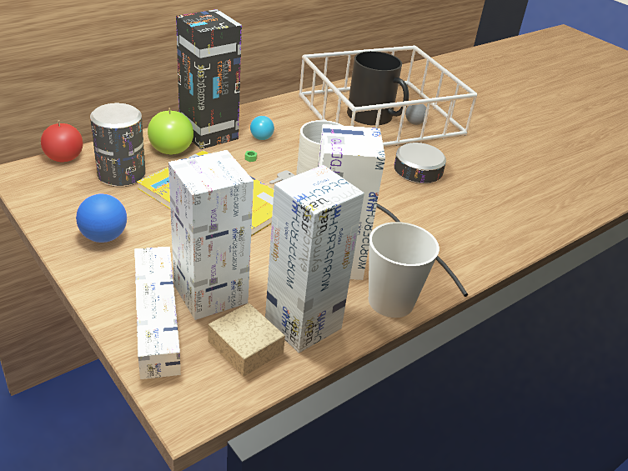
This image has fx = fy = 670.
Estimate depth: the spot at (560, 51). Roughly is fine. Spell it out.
one hundred sixty-eight centimetres
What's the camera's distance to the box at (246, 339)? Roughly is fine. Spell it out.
seventy-seven centimetres
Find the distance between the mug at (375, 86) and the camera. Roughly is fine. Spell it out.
one hundred twenty-two centimetres
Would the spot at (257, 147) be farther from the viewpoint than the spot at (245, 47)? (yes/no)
no
